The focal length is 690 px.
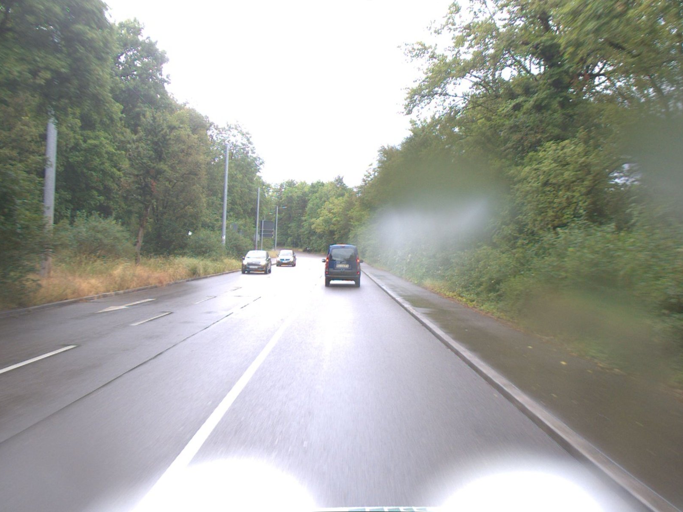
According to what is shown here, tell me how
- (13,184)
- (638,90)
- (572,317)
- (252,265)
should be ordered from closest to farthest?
(572,317)
(638,90)
(13,184)
(252,265)

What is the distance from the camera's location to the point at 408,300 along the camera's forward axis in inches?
841

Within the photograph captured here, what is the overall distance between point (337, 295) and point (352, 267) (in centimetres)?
595

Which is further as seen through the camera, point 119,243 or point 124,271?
point 124,271

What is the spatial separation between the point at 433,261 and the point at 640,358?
77.2 ft

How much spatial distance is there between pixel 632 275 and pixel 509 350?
2368mm

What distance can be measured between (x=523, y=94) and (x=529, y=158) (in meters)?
4.50

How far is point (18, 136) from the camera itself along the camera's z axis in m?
30.9

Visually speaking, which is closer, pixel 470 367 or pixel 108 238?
pixel 470 367

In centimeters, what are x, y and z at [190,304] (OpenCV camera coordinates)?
(-428, 130, 1977)

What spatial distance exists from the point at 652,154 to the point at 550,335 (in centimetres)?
569

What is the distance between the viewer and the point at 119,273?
23.7 m

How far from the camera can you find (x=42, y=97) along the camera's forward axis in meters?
15.5

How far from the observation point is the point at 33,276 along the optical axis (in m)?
20.3

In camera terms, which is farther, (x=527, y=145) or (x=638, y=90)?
(x=527, y=145)

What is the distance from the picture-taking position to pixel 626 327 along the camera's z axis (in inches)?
373

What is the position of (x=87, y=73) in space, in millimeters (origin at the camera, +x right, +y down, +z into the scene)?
(-5074, -3480, 13973)

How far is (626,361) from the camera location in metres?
8.98

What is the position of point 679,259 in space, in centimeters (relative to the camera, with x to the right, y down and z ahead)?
(418, 4, 838)

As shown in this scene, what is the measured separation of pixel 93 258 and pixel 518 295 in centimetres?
1600

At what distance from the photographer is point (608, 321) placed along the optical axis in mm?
11283

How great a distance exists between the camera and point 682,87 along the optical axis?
13.1m

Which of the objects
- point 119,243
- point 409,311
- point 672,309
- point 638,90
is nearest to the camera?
point 672,309
